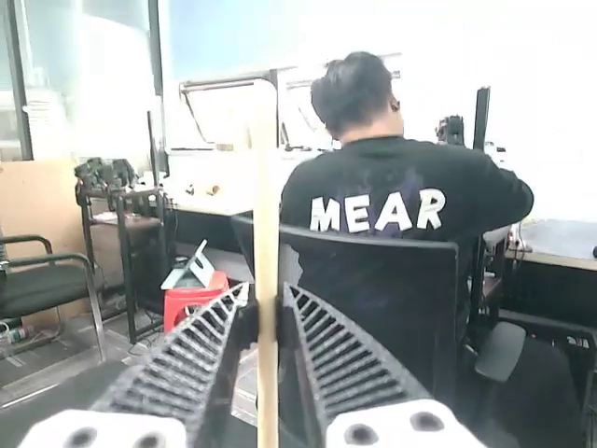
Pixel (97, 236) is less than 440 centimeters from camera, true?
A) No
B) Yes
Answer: B
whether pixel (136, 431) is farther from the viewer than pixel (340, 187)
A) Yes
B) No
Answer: B
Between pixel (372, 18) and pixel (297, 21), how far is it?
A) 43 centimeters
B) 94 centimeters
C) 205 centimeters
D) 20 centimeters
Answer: A
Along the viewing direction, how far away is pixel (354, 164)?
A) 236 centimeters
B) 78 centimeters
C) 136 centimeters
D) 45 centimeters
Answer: B
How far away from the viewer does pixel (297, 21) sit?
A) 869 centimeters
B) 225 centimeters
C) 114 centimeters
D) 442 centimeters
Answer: B
